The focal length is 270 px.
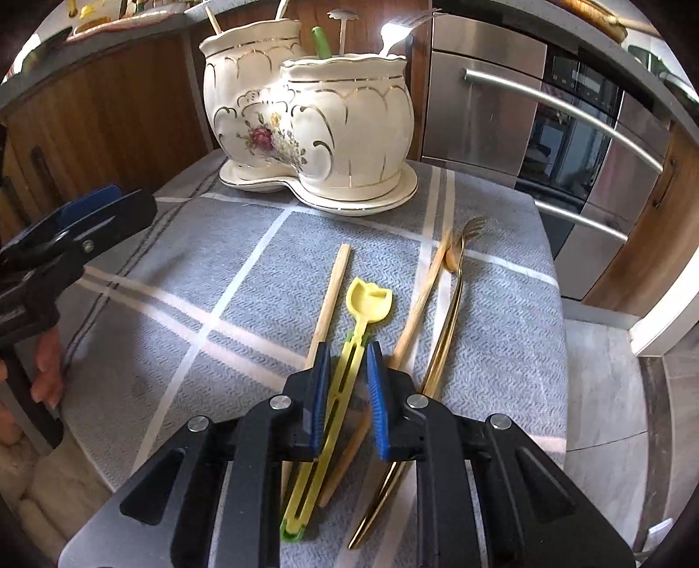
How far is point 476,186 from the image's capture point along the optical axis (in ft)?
0.748

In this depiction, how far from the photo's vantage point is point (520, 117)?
32.9 centimetres

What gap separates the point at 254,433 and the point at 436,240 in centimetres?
16.7

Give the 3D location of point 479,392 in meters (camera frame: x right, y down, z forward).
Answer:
(0.065, 0.052, 0.113)

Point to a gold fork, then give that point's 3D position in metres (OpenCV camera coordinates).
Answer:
(450, 315), at (0.057, 0.016, 0.139)

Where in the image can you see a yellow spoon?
(345, 345)

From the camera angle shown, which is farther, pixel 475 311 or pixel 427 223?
pixel 427 223

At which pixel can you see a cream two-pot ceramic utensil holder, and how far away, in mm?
(315, 114), 127 mm

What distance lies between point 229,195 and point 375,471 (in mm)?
252

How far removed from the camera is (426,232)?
188 mm

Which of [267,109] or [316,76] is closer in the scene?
[316,76]

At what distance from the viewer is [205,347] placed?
13.5cm

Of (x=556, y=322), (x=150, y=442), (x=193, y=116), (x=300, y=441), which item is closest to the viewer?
(x=300, y=441)

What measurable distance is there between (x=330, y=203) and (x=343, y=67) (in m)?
0.090

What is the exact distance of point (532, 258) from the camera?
6.63 inches

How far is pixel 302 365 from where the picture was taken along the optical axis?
12.8 cm

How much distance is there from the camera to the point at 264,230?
19.6 centimetres

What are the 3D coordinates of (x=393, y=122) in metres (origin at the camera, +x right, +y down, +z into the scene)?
(0.028, -0.097, 0.137)

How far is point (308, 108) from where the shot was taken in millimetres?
126

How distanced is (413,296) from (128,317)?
0.197 meters
